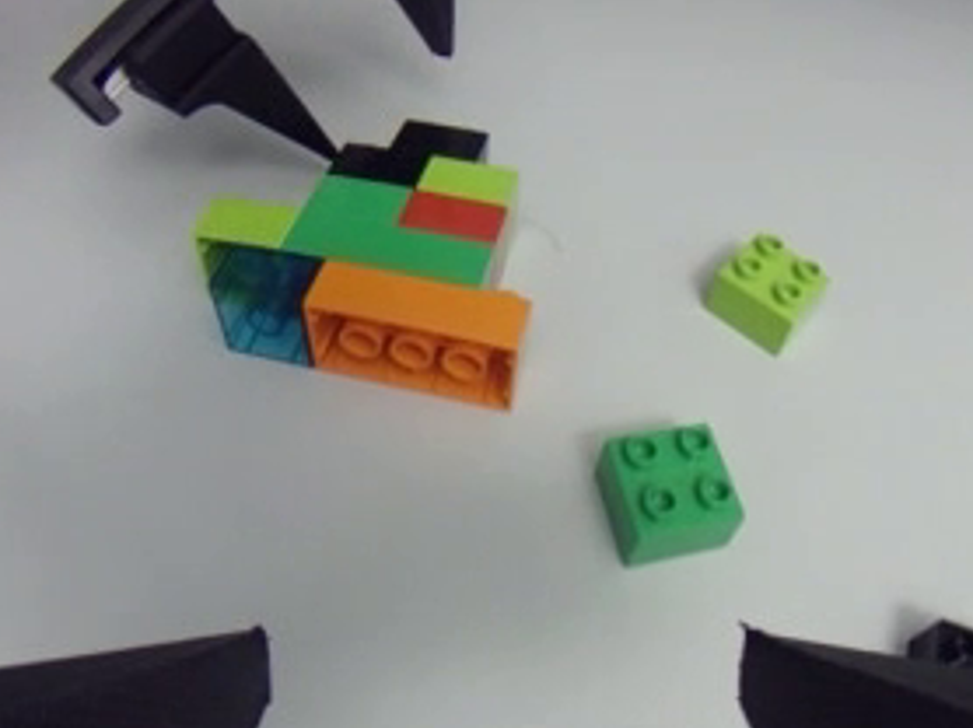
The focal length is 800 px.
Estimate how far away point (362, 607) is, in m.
0.206
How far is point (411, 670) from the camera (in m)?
0.197
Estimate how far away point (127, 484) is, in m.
0.218
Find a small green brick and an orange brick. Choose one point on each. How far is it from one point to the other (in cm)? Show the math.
Small green brick: pixel (768, 288), depth ≈ 25.4 cm
Orange brick: pixel (400, 330), depth ≈ 22.6 cm
Gap in the image plane ≈ 11.9 cm
Depth gap = 25.4 − 22.6 = 2.8 cm
Straight-line distance = √(gap in the image plane² + depth gap²) = √(11.9² + 2.8²) = 12.2 cm
